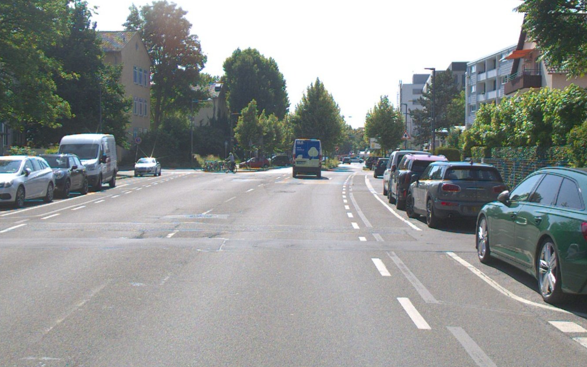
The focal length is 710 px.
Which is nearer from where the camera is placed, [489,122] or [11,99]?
[489,122]

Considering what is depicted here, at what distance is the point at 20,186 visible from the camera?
20715 millimetres

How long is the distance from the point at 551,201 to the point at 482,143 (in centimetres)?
3253

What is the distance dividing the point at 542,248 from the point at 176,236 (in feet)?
22.1

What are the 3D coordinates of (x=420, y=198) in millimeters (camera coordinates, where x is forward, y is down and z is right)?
(17456, 353, 3131)

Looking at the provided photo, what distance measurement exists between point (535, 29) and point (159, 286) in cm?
1587

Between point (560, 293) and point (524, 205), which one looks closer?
point (560, 293)

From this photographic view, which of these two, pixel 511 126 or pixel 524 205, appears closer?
pixel 524 205

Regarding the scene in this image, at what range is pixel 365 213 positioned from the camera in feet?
60.8

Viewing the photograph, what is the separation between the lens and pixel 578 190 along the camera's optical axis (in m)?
7.38

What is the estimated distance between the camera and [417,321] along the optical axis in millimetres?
6556

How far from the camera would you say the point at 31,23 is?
112 feet

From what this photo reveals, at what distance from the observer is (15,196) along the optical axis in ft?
67.7

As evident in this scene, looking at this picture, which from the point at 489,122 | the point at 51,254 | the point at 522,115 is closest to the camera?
the point at 51,254

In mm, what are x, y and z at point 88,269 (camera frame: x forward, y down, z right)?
(9214, 1055, -2640)

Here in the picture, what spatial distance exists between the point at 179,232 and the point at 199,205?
6640mm

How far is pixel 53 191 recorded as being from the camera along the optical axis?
23.8 metres

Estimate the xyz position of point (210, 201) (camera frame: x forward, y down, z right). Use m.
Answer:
(22.11, 0.54, -2.58)

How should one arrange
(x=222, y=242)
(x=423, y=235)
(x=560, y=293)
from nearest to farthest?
(x=560, y=293)
(x=222, y=242)
(x=423, y=235)

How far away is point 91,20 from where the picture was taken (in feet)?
184

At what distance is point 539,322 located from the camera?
664 centimetres

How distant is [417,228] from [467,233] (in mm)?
1267

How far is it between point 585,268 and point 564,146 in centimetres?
1596
